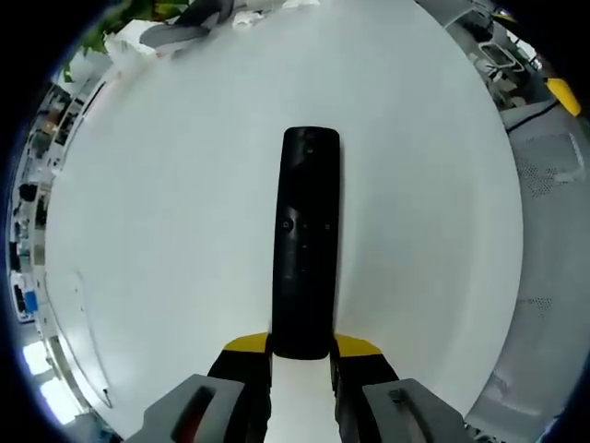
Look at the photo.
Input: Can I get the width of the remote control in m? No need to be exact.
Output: approximately 0.04 m
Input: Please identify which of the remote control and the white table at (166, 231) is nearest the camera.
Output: the remote control
